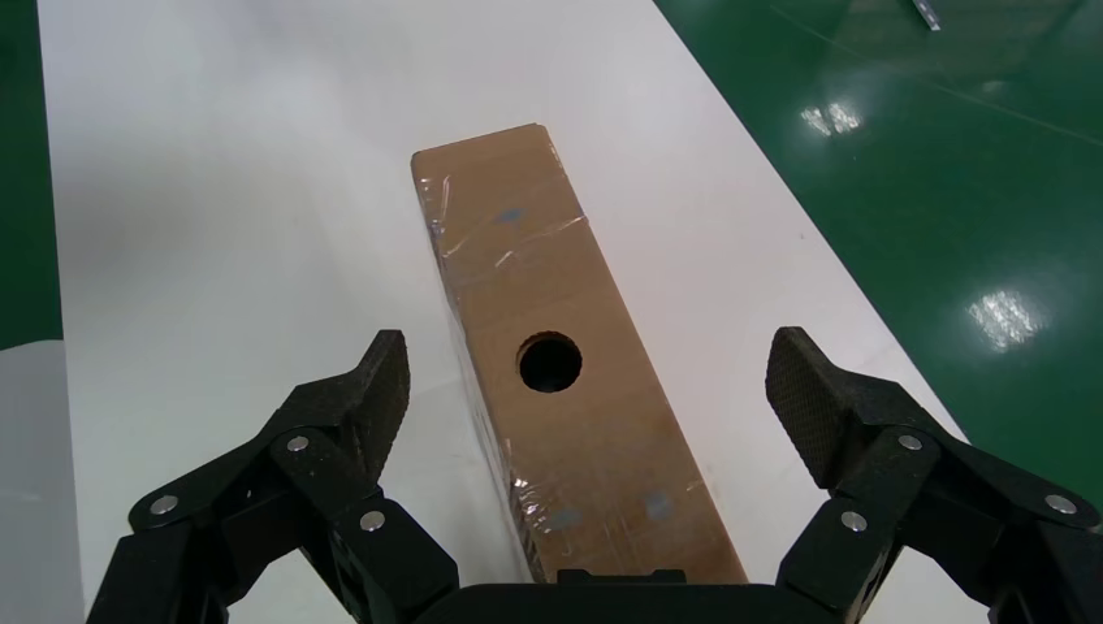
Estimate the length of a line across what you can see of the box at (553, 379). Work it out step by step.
True span ≈ 5.0 cm
Opposite edges: (478, 412), (639, 342)
Span in pixels = √((639 − 478)² + (412 − 342)²) = 176 px
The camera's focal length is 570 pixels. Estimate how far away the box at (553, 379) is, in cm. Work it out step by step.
Distance from the camera = focal length × true span ÷ span in pixels = 570 × 5.0 ÷ 176 = 16.2 cm
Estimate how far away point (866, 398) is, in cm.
11.4
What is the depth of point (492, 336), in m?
0.16
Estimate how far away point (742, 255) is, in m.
0.46
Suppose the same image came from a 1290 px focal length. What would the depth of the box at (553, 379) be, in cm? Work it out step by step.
Distance from the camera = focal length × true span ÷ span in pixels = 1290 × 5.0 ÷ 176 = 36.6 cm
